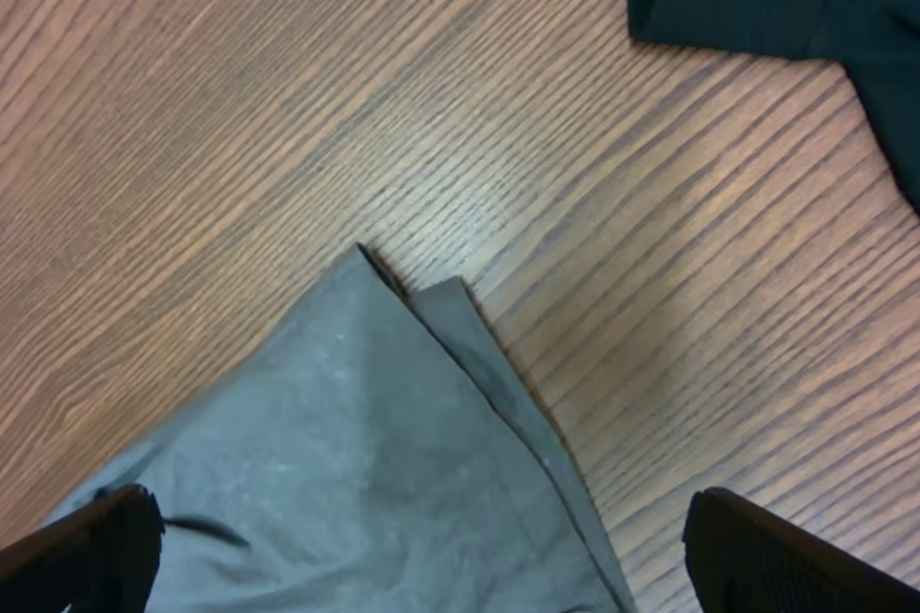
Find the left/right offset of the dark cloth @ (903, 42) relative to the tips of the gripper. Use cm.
right by 17.9 cm
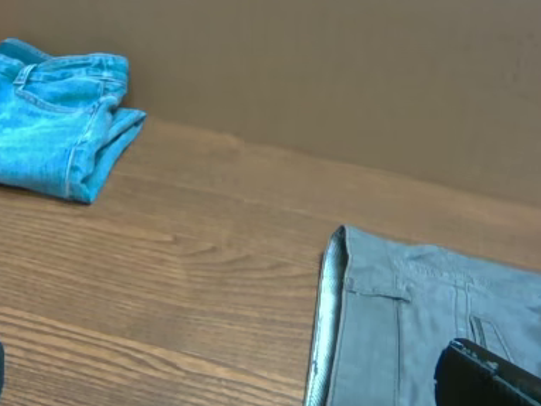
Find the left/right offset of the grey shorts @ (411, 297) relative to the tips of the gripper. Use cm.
right by 14.9 cm
